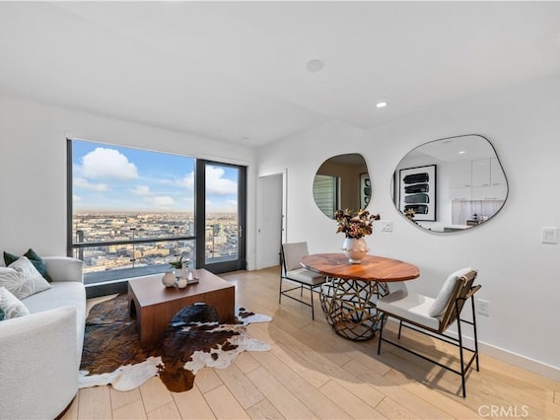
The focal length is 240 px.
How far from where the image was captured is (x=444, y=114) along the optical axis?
257 centimetres

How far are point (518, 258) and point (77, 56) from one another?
4.14 meters

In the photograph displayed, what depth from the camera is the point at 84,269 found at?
3252 mm

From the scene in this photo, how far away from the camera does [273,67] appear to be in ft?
5.96

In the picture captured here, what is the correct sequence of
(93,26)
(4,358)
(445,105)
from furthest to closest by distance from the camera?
1. (445,105)
2. (93,26)
3. (4,358)

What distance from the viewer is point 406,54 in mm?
1738

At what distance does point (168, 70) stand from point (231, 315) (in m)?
2.56

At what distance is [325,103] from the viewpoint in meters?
2.41

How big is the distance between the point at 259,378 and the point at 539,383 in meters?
2.16

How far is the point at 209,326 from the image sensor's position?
2510mm

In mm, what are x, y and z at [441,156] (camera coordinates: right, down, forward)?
(1665, -559, 2602)

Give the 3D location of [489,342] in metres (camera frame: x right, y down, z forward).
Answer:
(1.91, 1.22, 2.32)

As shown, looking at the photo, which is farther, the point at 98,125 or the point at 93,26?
the point at 98,125

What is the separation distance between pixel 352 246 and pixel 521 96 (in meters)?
1.92

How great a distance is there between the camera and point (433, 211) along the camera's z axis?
265 centimetres

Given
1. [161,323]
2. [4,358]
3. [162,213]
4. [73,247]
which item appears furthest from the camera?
[162,213]

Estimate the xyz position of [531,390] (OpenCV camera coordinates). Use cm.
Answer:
(184, 133, 187)

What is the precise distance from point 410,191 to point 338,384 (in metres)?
2.07

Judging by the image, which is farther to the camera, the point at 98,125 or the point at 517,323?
the point at 98,125

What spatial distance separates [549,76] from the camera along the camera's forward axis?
207cm

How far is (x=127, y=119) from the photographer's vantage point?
3364mm

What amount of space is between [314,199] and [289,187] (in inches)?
24.2

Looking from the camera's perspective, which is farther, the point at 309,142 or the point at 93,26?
the point at 309,142
